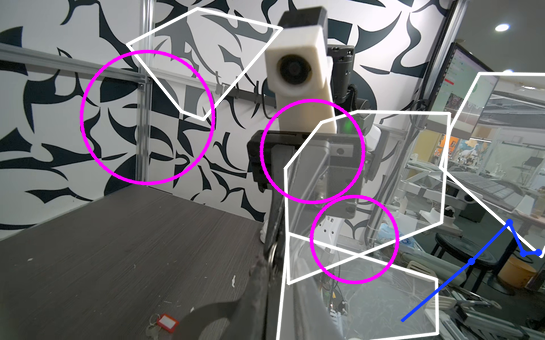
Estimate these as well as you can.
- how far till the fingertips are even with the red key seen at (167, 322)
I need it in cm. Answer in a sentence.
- That'd be 14.8cm.
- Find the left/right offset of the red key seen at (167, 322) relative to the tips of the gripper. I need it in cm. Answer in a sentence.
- It comes to 22.2cm left.
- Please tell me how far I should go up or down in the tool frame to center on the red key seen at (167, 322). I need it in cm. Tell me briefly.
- Looks like 35.1cm down.
